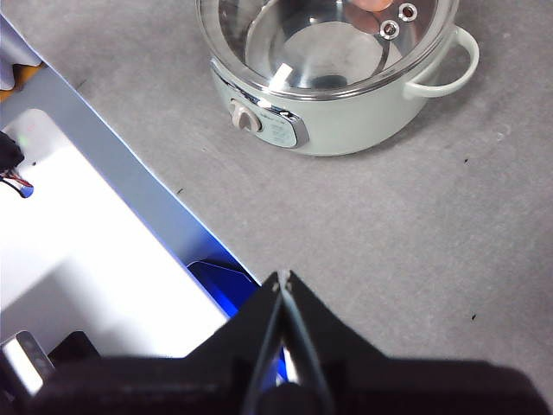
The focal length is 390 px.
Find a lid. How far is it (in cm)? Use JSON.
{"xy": [320, 44], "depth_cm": 45.3}
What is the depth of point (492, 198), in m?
0.415
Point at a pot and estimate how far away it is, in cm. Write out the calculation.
Pixel: (363, 121)
Edges: (212, 78), (469, 78)
Size in the image = 469 − 212 = 257 px
Real size ≈ 23.4 cm
Depth = focal length × real size / size in the image = 390 × 23.4 / 257 = 35.5 cm
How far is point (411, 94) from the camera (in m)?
0.339
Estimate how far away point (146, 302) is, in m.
0.437
